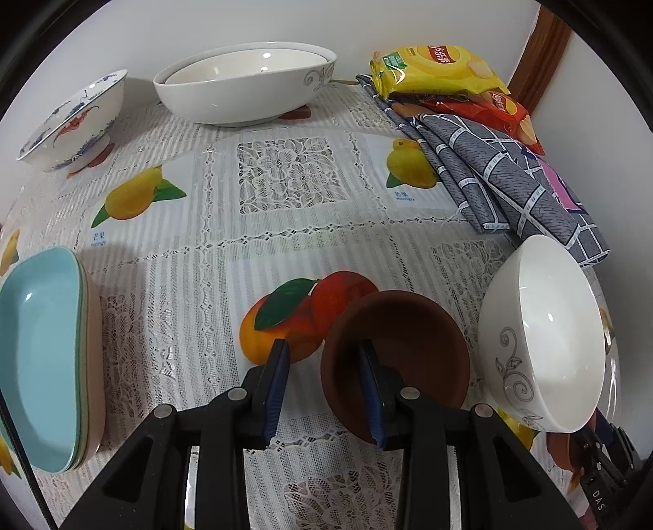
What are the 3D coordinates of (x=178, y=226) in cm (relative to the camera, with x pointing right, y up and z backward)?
(-9.9, 3.9, -14.9)

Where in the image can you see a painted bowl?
[73, 122]

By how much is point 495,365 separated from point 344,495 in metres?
0.101

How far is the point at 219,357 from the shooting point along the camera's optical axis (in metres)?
0.120

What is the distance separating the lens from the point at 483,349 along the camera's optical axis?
11.2cm

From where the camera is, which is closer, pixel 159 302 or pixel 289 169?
pixel 159 302

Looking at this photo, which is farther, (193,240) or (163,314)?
(193,240)

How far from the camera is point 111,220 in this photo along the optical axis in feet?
0.463

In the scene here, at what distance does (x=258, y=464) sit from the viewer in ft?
0.323

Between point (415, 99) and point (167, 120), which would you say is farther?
point (415, 99)

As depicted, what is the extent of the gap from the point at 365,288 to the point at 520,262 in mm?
90

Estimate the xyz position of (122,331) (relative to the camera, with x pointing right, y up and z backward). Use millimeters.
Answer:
(-121, -29, -115)

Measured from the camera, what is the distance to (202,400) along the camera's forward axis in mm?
109

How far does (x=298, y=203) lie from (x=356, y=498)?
186mm

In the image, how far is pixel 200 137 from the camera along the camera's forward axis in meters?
0.194

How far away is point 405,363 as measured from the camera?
12.8 cm

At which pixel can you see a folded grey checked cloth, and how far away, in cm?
(502, 179), 14.2 cm

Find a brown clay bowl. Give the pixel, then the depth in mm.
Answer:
[403, 342], 130 mm

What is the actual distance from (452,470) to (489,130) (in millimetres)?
316

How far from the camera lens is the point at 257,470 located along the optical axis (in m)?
0.097
